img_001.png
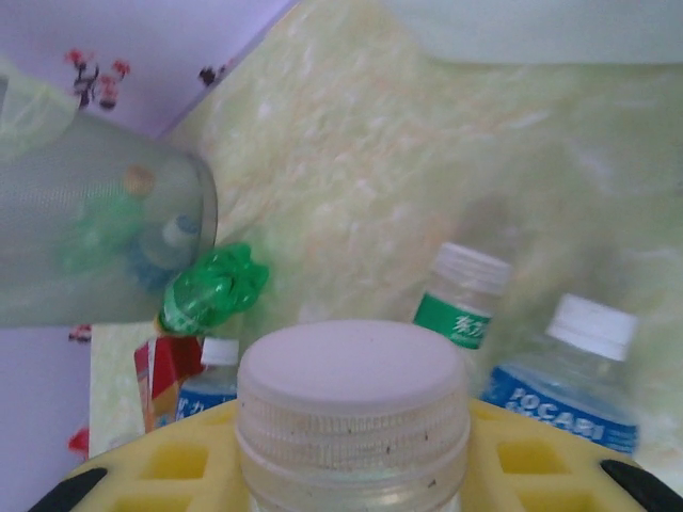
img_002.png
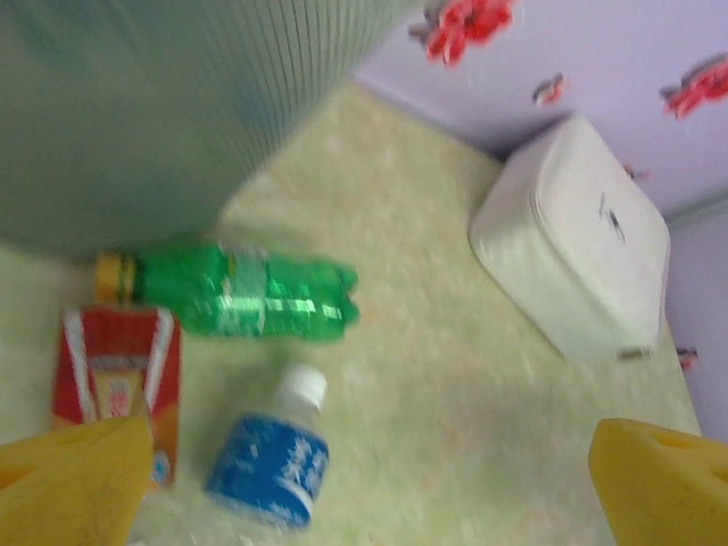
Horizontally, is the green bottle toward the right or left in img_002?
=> left
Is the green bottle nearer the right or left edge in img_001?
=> left
